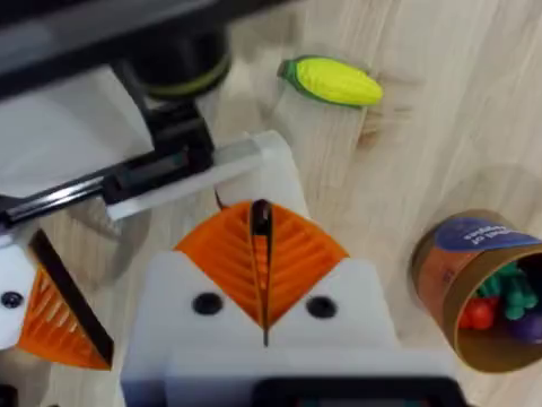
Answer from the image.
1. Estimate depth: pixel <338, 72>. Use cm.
34.4 cm.
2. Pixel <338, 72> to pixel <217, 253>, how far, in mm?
I get 253 mm.
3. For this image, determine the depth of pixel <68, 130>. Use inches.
Depth: 5.7 in.
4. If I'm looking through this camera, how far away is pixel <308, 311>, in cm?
It's about 11.3 cm away.
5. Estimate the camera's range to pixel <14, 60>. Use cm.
The depth is 5.9 cm.
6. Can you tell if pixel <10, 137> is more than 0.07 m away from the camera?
Yes
